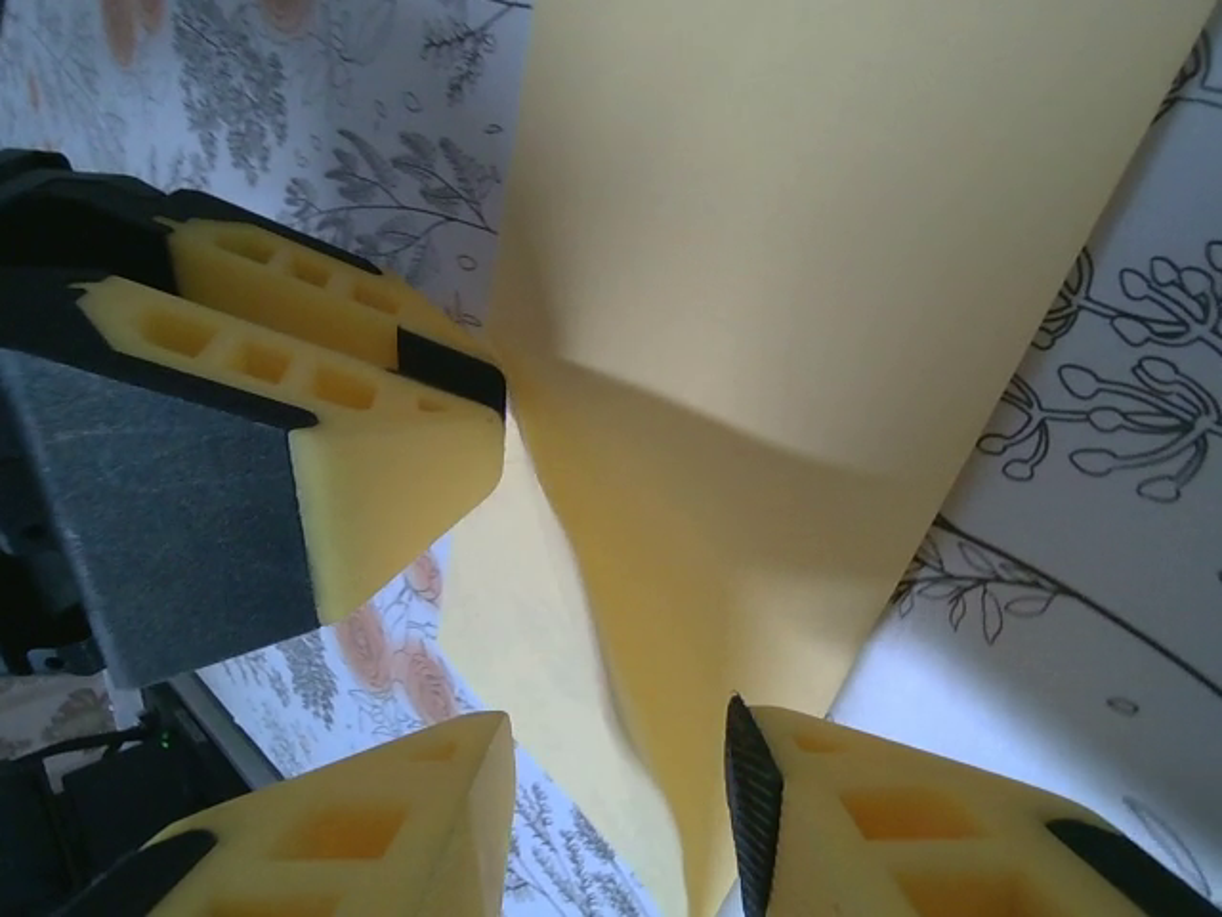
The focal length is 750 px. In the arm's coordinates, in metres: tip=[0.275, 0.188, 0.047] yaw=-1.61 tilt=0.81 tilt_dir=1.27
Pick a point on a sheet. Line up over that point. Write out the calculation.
Sheet: at (821, 289)
Where the gripper would land: (788, 640)
Gap right in the picture ≈ 0.003 m
Gap up in the picture ≈ 0.054 m
Picture right, in the arm's axes = (cos(yaw), sin(yaw)) = (cos(-1.61), sin(-1.61)) = (-0.039, -0.999)
Picture up, in the arm's axes = (-sin(yaw), cos(yaw)) = (0.999, -0.039)
Move = gap right × picture right + gap up × picture up = 0.003 × (-0.039, -0.999) + 0.054 × (0.999, -0.039) = (0.054, -0.005) m
Target = tip + move = (0.275, 0.188) + (0.054, -0.005) = (0.329, 0.183) m
Length of the move = √(0.054² + (-0.005)²) = 0.054 m
Lined up already (within 0.02 m)? 0.054 ≥ 0.02, so no
